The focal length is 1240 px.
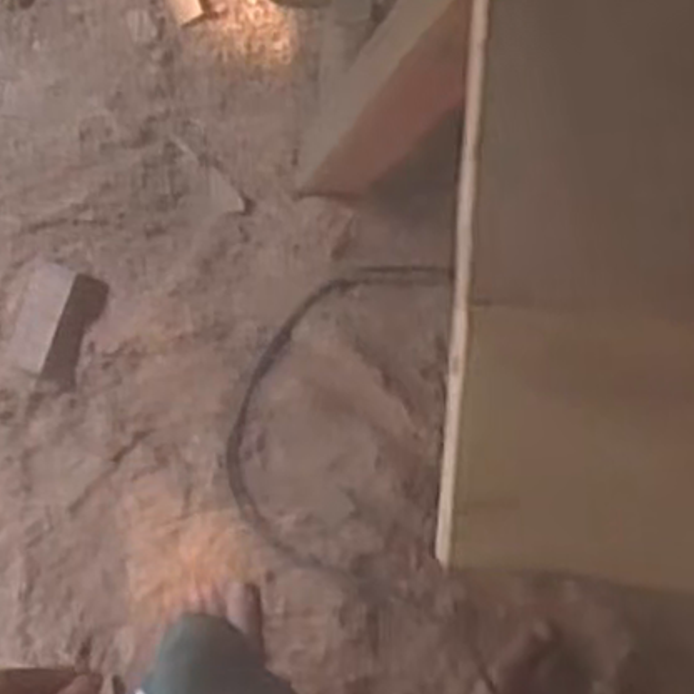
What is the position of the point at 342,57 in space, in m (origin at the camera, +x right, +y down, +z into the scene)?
(-0.004, -0.235, 1.007)

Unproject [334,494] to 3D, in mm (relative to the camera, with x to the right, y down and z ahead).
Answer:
(-13, 145, 1218)

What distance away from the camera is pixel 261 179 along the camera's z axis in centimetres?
118.8

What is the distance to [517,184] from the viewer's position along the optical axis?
46.5 cm

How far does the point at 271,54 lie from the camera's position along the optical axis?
1.155m

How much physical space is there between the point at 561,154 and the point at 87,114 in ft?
2.576

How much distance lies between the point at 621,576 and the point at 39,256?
81.9 centimetres

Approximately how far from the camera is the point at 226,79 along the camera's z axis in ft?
3.817

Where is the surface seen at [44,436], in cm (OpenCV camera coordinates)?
(-29.6, 8.7, 119.2)

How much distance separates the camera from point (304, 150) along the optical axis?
1.157 meters

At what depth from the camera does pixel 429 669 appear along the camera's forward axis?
1.233m

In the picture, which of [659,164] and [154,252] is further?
[154,252]

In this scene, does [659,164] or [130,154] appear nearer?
[659,164]

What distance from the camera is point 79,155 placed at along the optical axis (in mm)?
1167

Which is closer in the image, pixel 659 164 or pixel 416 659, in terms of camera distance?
pixel 659 164

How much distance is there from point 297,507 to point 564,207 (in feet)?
2.594

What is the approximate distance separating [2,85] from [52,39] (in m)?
0.066

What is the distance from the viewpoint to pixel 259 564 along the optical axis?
121.2cm

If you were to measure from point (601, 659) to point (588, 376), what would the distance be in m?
0.835

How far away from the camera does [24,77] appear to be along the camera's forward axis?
3.799ft

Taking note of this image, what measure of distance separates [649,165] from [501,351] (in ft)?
0.285
